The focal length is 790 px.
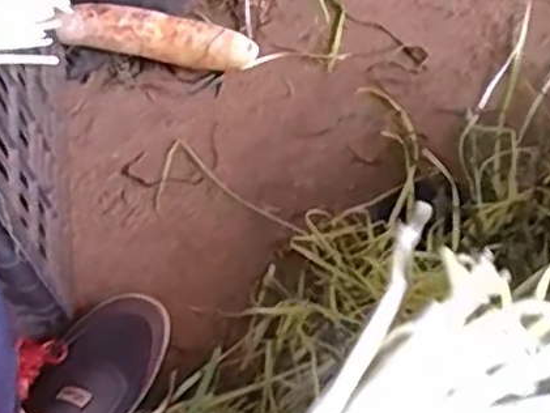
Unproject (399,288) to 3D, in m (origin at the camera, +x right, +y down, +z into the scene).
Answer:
(0.058, 0.038, 0.375)

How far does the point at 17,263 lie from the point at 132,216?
221 millimetres

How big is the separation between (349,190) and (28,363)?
0.36 m

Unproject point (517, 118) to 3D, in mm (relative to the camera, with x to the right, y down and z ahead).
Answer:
(267, -98, 868)

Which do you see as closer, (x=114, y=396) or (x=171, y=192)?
(x=114, y=396)

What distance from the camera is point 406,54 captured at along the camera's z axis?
92.0cm

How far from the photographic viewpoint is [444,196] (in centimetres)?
81.6

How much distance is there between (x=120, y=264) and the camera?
778mm

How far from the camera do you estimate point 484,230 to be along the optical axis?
2.571ft

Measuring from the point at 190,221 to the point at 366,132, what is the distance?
8.70 inches

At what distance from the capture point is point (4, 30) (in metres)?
0.54

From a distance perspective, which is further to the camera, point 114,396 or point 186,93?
point 186,93

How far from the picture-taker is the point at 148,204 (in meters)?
0.82

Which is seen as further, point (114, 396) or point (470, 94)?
point (470, 94)

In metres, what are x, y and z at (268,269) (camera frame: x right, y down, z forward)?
(-0.007, 0.061, 0.777)

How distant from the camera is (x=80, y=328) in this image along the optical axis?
70.9 centimetres

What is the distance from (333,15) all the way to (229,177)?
0.25m

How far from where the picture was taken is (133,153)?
2.778 feet

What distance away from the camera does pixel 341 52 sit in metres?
0.92

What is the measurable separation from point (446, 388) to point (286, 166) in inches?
20.33

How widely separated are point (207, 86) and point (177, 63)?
0.04m
